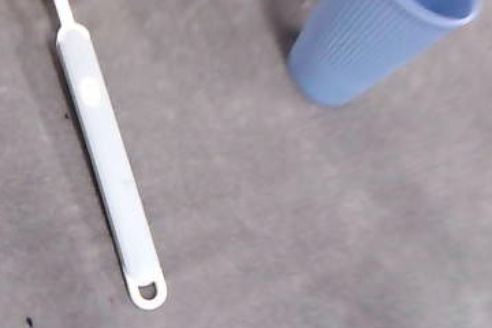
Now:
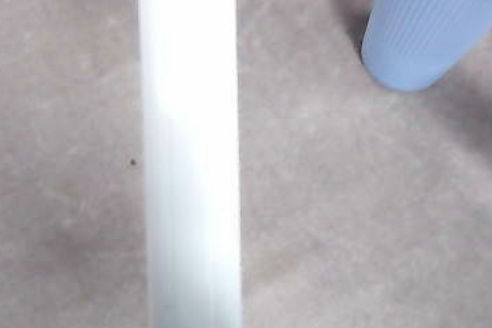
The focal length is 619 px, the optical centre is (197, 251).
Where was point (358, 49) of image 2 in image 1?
[285, 58]
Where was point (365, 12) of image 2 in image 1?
[293, 26]
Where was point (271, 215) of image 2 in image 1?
[203, 195]
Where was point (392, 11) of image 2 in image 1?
[336, 23]
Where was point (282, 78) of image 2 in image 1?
[218, 67]
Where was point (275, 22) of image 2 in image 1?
[214, 14]
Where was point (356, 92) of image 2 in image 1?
[283, 96]
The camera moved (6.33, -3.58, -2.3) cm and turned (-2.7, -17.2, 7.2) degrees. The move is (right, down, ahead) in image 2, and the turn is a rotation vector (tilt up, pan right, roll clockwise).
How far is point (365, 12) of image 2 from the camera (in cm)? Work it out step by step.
Same point in image 1: (293, 26)
Lens distortion: small
Without the rotation = (293, 26) rotated by (2.7, 17.2, -7.2) degrees = (467, -55)
Shift in x = 467 − 365 = 102 px
Pixels from centre = 467 − 197 = 270 px
Depth = (focal length × move right − pixels from centre × move ahead) ÷ shift = (619 × 6.33 − 270 × (-2.3)) ÷ 102 = (3918.27 − (-621)) ÷ 102 = 4539.27 ÷ 102 = 44.5 cm
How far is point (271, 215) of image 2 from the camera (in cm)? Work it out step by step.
Same point in image 1: (203, 195)
Lens distortion: small
Without the rotation = (203, 195) rotated by (2.7, 17.2, -7.2) degrees = (386, 149)
Shift in x = 386 − 271 = 115 px
Pixels from centre = 386 − 197 = 189 px
Depth = (focal length × move right − pixels from centre × move ahead) ÷ shift = (619 × 6.33 − 189 × (-2.3)) ÷ 115 = (3918.27 − (-434.7)) ÷ 115 = 4352.97 ÷ 115 = 37.9 cm
